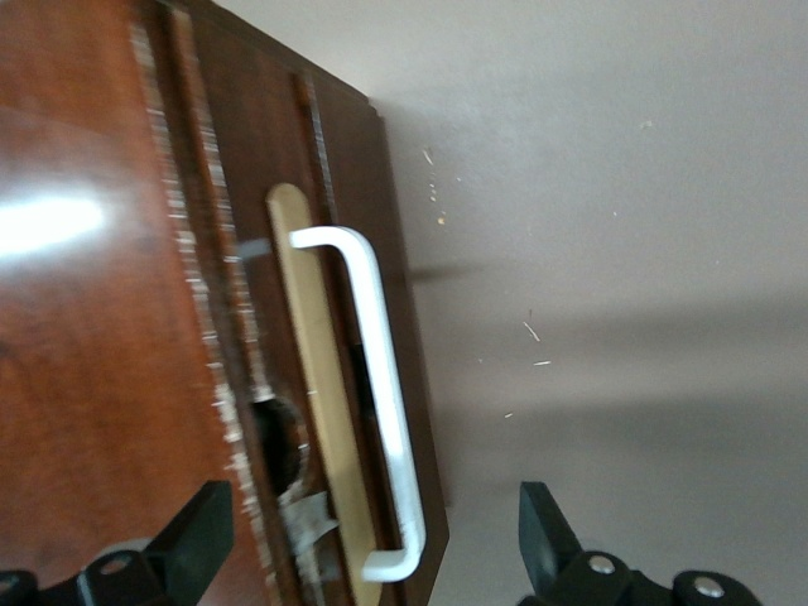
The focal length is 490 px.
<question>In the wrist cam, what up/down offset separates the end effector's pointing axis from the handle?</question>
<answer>Down: 6.0 cm</answer>
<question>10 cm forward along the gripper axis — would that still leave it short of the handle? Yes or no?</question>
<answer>No</answer>
